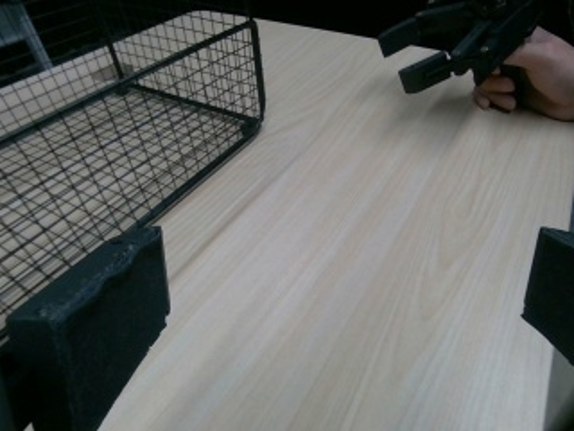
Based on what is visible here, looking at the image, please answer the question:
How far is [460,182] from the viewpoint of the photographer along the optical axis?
1.005 feet

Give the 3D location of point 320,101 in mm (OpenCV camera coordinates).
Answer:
(36, -123, 419)

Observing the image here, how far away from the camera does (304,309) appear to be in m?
0.234

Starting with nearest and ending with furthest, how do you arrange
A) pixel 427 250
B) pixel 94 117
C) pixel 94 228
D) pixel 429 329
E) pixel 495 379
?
pixel 495 379
pixel 429 329
pixel 427 250
pixel 94 228
pixel 94 117

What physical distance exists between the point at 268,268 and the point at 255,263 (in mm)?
10

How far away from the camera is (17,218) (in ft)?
1.023

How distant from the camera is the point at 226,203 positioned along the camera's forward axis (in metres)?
0.309

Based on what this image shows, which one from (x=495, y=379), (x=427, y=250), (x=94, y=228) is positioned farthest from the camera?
(x=94, y=228)

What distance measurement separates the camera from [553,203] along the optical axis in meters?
0.280

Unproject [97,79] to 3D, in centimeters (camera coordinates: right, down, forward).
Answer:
(-22.9, -16.5, 48.6)

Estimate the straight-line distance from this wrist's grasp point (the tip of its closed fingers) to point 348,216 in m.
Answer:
0.179

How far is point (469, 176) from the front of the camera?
0.310 metres

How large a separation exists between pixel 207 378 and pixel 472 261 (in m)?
0.178

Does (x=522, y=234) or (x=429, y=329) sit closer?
(x=429, y=329)

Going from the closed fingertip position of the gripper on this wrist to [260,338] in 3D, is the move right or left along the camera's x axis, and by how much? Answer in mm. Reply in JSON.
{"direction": "left", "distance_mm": 32}

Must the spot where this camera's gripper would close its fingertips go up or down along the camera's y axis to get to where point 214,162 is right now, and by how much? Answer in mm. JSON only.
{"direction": "up", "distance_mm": 53}

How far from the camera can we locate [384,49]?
39.1cm

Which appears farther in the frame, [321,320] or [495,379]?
[321,320]

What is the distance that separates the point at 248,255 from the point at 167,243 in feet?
0.199

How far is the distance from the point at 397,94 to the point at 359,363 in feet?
1.024

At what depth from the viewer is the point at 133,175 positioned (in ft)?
1.122

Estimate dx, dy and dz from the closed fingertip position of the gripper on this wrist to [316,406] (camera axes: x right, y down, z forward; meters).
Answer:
(-0.002, 0.087, 0.080)

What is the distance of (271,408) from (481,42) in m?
0.311

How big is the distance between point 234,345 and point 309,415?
2.25 inches

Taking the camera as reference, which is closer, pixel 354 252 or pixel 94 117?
pixel 354 252

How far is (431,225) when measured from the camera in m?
0.275

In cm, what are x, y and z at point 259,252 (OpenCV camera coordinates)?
(-1.9, 2.5, 27.0)
